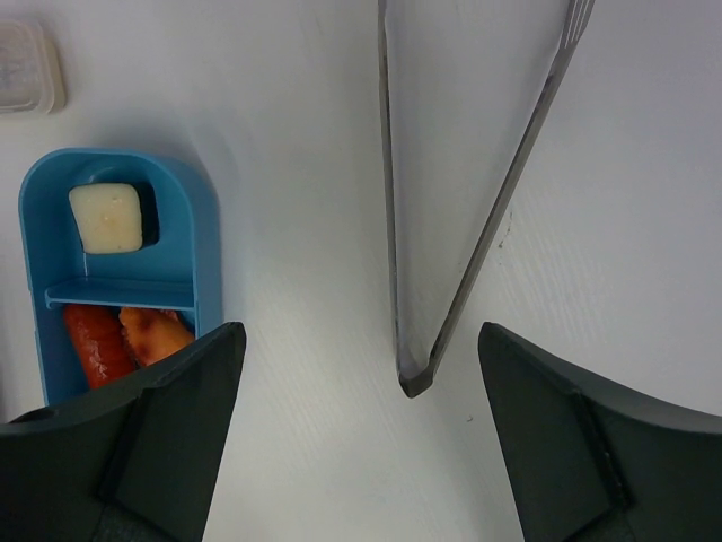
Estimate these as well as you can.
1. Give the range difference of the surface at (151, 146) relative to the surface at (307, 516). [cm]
-5.4 cm
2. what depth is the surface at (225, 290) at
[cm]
29.2 cm
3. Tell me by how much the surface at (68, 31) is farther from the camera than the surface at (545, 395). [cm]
16.4 cm
